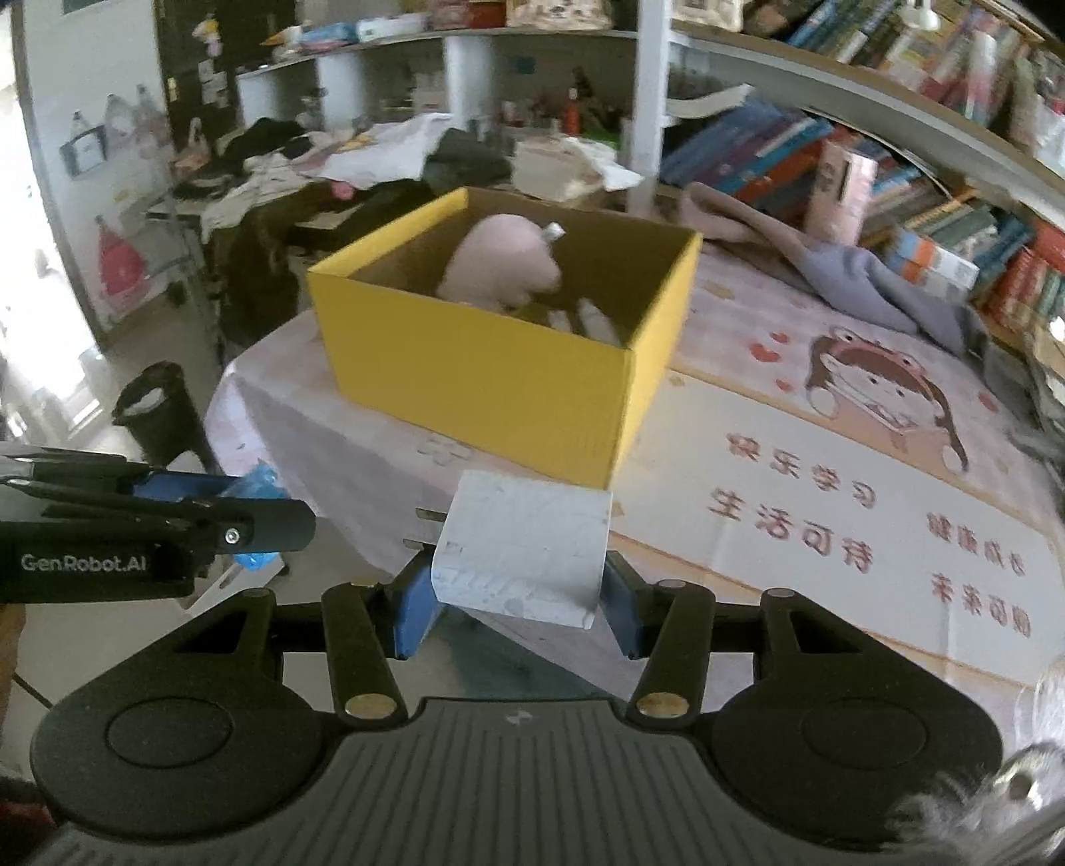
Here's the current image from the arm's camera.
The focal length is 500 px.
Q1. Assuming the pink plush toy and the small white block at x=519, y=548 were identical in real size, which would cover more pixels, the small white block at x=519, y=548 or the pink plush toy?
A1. The small white block

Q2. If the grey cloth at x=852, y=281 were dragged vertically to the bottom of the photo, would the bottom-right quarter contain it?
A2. Yes

